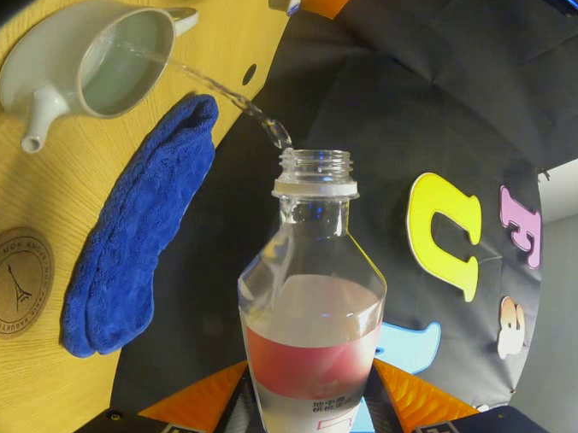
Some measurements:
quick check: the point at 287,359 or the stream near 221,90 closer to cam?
The point at 287,359.

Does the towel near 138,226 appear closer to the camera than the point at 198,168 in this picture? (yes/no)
Yes.

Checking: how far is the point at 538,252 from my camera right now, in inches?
Approx. 26.5 inches.

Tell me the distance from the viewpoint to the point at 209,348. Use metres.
Approx. 0.393 metres.

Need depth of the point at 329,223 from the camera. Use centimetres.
Approx. 9.7 centimetres.

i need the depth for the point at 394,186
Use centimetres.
Approx. 59.2 centimetres.

